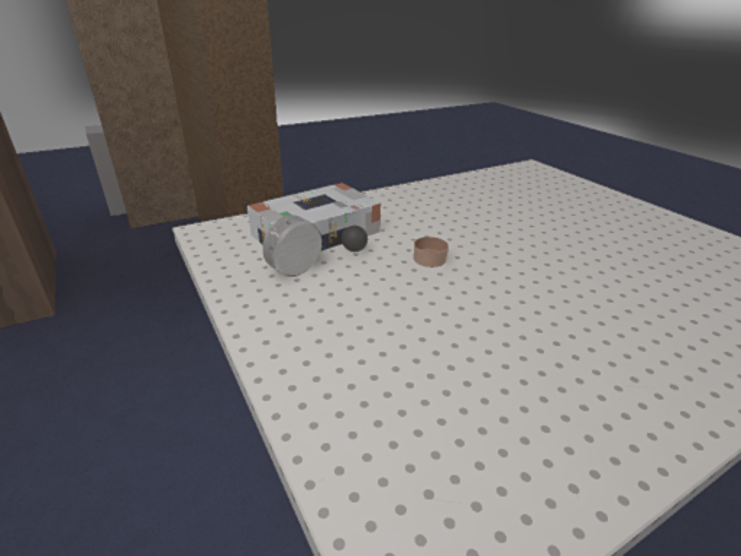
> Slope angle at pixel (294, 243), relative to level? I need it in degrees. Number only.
90
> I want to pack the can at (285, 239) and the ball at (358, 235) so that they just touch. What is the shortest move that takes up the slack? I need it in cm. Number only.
5
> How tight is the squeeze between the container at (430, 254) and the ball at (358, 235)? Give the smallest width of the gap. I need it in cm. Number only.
7
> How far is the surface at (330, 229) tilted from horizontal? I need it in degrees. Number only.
90
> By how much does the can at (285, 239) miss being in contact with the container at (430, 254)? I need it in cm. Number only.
14
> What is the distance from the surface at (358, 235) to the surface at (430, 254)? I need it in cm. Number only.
12
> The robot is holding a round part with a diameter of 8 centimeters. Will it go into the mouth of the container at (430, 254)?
No
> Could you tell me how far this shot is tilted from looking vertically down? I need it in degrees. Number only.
58
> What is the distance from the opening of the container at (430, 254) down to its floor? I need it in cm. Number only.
2
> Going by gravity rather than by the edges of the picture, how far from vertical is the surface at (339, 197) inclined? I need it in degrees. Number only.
90
